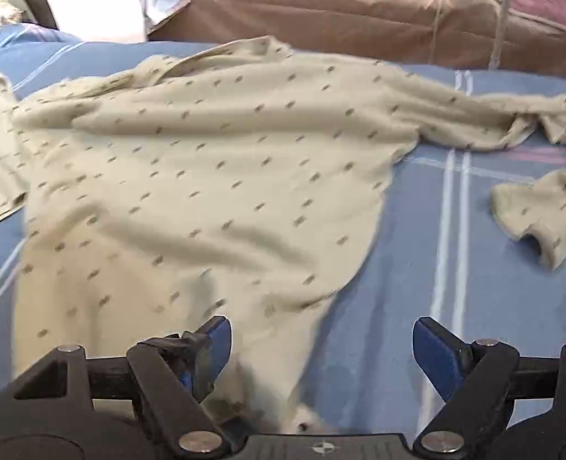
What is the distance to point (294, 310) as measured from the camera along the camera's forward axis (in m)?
0.215

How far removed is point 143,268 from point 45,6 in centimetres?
90.3

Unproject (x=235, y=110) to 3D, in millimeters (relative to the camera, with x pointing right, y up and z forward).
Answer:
(-41, 101, 343)

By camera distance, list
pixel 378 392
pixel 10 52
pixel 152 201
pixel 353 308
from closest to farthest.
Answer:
1. pixel 378 392
2. pixel 353 308
3. pixel 152 201
4. pixel 10 52

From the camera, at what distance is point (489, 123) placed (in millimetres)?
322

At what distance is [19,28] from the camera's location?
682 millimetres

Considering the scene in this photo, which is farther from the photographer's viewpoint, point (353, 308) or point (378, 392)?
point (353, 308)

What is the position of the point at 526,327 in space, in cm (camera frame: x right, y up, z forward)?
(13.5, -5.6, 19.9)

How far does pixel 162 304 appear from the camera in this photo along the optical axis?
22.5 cm

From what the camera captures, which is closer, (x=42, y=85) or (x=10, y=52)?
(x=42, y=85)

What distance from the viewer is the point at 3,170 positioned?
0.334 metres

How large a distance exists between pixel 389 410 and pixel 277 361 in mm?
58

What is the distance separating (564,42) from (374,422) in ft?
3.734

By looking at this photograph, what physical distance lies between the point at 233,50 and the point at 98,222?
288mm

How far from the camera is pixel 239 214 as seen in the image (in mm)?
271

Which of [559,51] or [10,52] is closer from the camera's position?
[10,52]

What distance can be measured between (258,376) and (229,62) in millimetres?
374

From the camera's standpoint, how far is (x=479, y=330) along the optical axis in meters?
0.202

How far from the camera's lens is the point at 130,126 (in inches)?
14.06

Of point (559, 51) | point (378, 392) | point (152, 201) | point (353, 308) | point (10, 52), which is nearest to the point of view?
point (378, 392)

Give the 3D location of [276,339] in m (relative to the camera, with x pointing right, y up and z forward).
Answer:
(-0.004, -0.054, 0.200)

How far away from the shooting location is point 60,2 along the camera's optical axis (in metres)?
0.787

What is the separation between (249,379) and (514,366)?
0.129 meters
